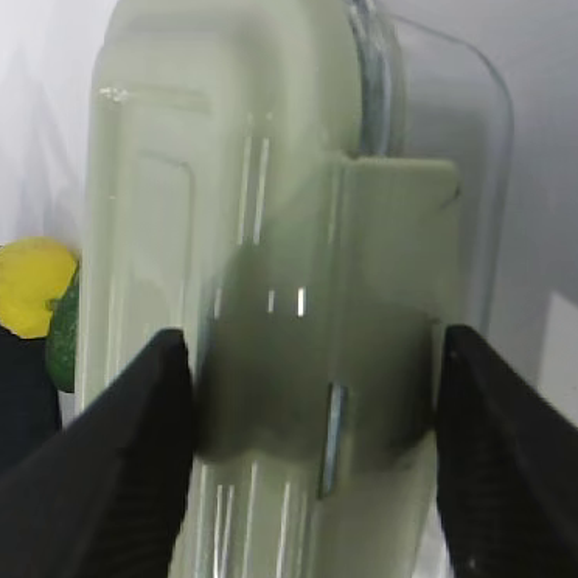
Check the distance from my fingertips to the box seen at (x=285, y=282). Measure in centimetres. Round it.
roughly 3 cm
